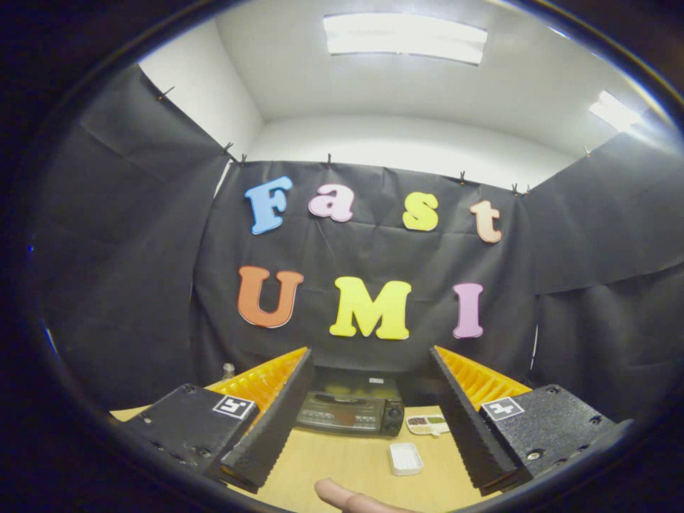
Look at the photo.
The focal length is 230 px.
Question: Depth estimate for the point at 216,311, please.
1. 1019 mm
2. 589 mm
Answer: 1

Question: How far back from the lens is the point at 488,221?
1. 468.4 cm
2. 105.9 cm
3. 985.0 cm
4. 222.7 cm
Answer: 2

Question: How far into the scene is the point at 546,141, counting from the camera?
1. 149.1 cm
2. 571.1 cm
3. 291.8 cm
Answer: 1

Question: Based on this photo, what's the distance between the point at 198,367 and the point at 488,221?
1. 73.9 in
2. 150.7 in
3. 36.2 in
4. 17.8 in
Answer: 1

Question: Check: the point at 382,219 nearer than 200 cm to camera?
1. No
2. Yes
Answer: 2

